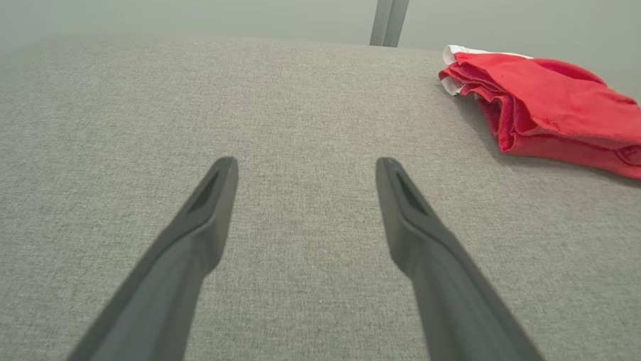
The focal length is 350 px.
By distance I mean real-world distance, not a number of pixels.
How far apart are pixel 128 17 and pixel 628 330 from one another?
878 mm

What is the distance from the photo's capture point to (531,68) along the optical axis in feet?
0.984

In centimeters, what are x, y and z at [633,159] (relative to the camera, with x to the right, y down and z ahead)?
(23.7, -1.6, 26.6)

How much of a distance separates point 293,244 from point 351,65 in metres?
0.252

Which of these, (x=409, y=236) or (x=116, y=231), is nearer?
(x=409, y=236)

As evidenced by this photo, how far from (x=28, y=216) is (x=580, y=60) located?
1082mm

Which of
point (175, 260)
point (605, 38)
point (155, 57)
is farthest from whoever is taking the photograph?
point (605, 38)

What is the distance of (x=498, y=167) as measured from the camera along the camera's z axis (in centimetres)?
27.1

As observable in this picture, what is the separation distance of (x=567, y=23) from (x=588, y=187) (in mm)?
722

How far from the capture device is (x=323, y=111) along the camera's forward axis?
0.302 meters

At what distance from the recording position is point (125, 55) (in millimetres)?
357

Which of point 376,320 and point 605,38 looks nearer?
point 376,320

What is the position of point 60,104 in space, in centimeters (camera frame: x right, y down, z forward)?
(-22.7, -6.5, 27.6)

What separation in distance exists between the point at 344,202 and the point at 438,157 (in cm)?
9.2

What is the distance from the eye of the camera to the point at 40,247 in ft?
0.596

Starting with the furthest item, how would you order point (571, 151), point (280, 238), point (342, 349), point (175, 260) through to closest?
point (571, 151) > point (280, 238) > point (342, 349) > point (175, 260)

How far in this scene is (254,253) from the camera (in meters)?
0.197

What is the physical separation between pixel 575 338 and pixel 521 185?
0.349 feet

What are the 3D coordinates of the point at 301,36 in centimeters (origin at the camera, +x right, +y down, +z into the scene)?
(-4.0, -32.3, 74.2)

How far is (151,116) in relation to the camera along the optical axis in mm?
273

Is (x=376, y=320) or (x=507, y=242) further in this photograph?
(x=507, y=242)

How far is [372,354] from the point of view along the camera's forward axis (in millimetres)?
174

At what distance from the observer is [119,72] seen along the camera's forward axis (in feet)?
1.065
